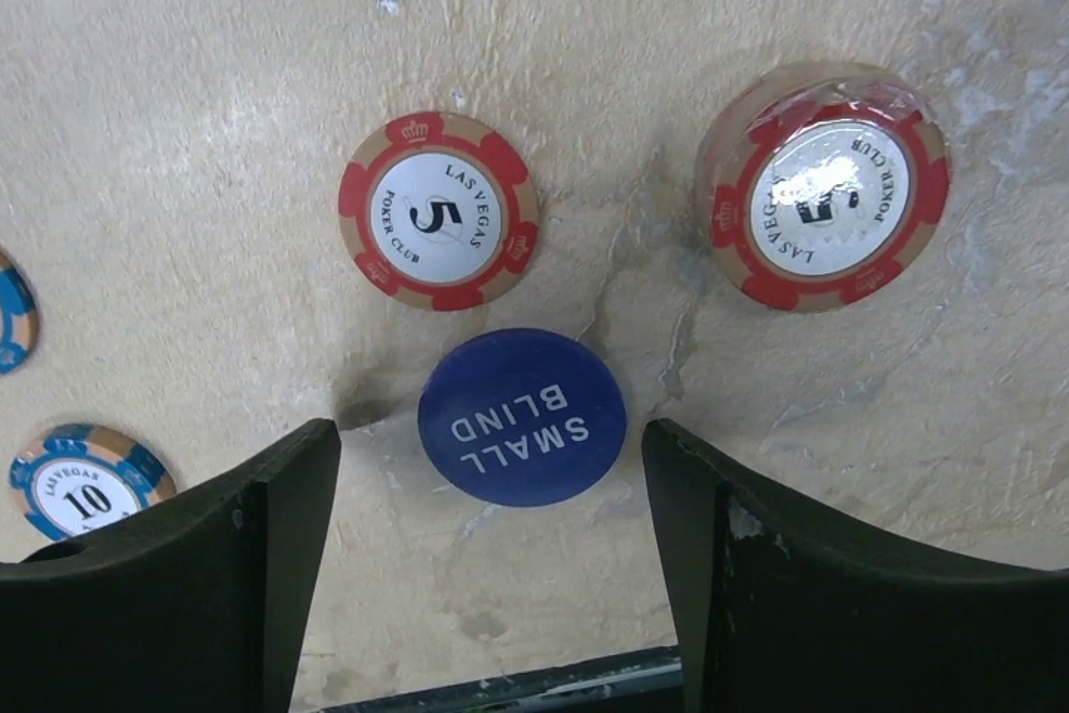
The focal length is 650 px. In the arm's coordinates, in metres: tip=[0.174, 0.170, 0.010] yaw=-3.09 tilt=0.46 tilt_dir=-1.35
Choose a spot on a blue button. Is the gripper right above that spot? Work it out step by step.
Blue button: pixel (523, 407)
Going straight down, the gripper lands at: (490, 432)
Error right in the image ≈ 0.007 m
Error up in the image ≈ 0.008 m
Image right, in the arm's axes = (cos(yaw), sin(yaw)) = (cos(-3.09), sin(-3.09)) = (-0.999, -0.052)
Image up, in the arm's axes = (-sin(yaw), cos(yaw)) = (0.052, -0.999)
Move = error right × image right + error up × image up = 0.007 × (-0.999, -0.052) + 0.008 × (0.052, -0.999) = (-0.007, -0.008) m
Goal = tip + move = (0.174, 0.170) + (-0.007, -0.008) = (0.167, 0.162) m
Length of the move = √((-0.007)² + (-0.008)²) = 0.011 m
Lined up (within 0.02 m)? 0.011 < 0.02, so yes
